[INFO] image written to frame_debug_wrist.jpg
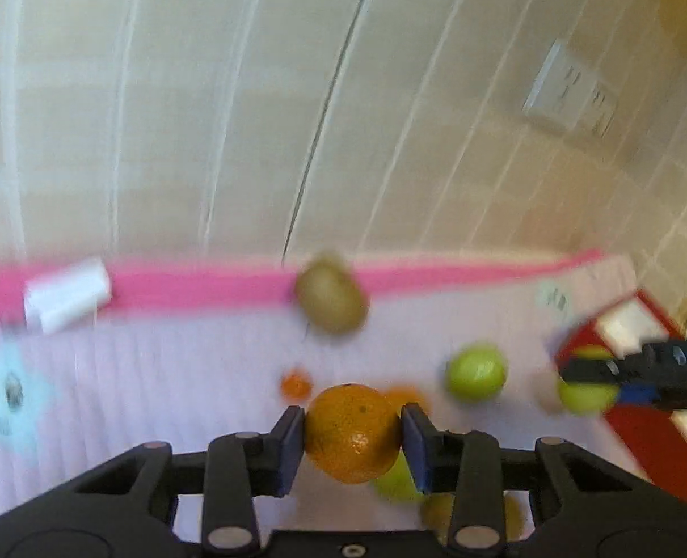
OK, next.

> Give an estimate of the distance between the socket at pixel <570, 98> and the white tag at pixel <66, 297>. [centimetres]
50.1 cm
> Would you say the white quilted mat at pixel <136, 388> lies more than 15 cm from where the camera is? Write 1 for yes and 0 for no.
1
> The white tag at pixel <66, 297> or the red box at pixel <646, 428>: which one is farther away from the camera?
the red box
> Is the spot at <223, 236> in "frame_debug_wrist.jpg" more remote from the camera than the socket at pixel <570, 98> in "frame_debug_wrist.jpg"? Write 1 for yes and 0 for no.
0
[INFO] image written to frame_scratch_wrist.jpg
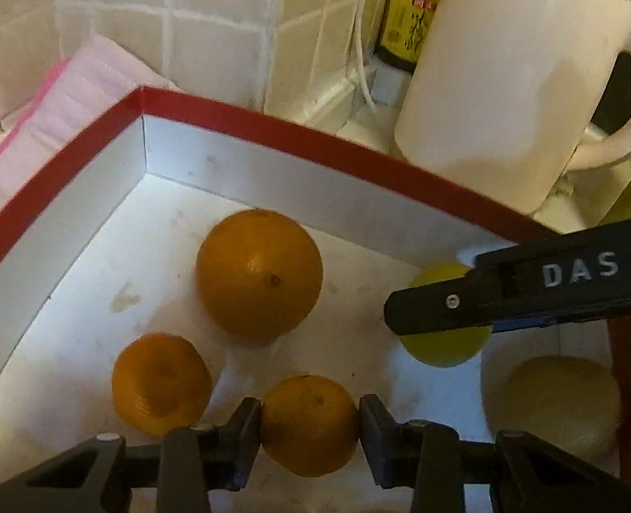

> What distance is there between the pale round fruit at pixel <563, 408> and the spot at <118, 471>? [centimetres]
18.3 cm
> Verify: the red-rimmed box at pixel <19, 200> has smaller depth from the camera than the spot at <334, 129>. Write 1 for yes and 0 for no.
1
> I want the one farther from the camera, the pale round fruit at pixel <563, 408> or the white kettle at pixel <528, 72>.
the white kettle
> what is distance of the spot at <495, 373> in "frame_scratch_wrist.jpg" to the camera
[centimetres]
21.9 cm
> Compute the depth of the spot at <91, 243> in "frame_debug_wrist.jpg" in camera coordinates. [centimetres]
26.2 cm
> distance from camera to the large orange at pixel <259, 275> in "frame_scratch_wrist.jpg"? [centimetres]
16.9 cm
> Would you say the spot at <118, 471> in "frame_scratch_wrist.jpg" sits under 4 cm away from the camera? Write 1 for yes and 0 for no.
0
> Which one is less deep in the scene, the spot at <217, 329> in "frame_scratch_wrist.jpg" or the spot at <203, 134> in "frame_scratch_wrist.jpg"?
the spot at <217, 329> in "frame_scratch_wrist.jpg"
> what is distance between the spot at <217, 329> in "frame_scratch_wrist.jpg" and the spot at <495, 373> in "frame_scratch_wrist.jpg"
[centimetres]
15.3 cm
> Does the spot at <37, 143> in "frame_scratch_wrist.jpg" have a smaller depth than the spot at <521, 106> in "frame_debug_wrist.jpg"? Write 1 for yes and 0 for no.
1
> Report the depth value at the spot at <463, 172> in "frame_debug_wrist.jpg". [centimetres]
39.5 cm
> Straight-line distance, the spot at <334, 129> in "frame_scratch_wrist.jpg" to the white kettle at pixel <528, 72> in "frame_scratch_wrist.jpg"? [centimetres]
19.4 cm
